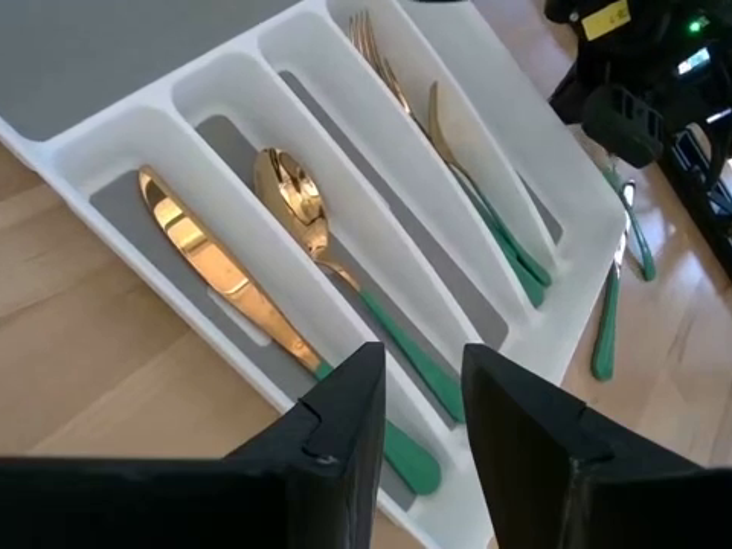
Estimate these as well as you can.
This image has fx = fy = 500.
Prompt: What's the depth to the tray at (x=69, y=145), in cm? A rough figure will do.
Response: I'd estimate 20 centimetres.

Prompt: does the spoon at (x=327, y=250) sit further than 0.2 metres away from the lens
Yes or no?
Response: yes

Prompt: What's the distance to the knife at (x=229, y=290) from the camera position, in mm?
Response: It's roughly 234 millimetres from the lens.

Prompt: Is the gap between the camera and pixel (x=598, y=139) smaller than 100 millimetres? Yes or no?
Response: no

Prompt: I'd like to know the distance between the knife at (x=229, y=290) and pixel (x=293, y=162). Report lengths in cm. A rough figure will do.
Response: My estimate is 8 centimetres.

